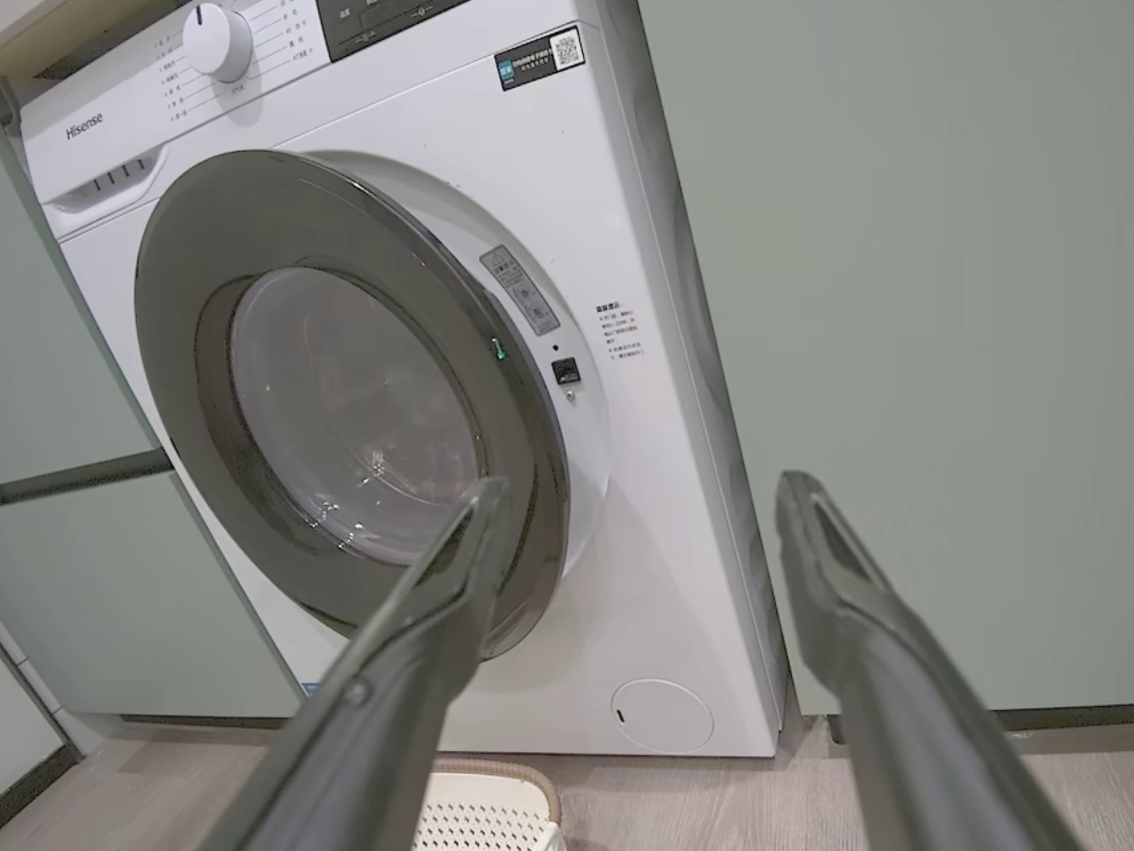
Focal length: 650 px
pos of the white dial relative to cam, x right, y down, z forward, in mm
-338, -272, 503
Could you estimate the x, y, z coordinates of the black QR sticker relative to the camera? I'd like them in mm, and the axes are x right, y down, z forward.
-75, -239, 467
